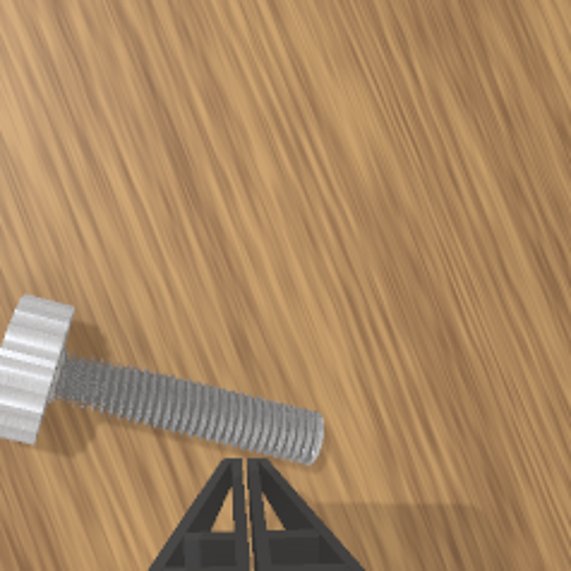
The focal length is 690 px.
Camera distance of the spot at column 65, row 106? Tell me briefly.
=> Somewhere near 15.7 centimetres.
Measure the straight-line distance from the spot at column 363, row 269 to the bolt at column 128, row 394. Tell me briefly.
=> About 6.8 centimetres, straight-line.
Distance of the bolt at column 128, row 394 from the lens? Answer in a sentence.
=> The depth is 14.1 centimetres.
